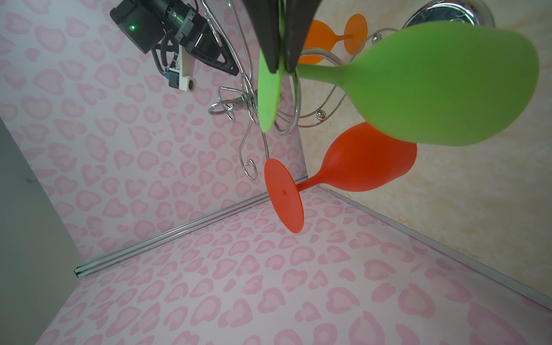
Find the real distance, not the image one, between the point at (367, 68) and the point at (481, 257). 444mm
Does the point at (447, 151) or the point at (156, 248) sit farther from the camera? The point at (156, 248)
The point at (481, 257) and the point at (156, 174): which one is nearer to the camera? The point at (481, 257)
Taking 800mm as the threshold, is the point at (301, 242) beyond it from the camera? No
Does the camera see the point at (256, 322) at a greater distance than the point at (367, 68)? Yes
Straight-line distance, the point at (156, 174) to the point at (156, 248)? 272mm
